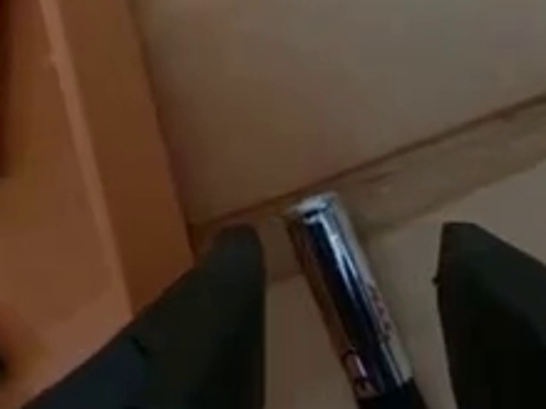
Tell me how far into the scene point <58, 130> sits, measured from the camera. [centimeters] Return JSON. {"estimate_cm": 15.3}
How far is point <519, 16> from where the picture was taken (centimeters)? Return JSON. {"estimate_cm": 12.2}
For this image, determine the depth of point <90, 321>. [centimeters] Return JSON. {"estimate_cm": 15.3}
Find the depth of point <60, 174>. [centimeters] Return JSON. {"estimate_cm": 15.3}
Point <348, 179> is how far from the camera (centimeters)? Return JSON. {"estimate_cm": 13.5}
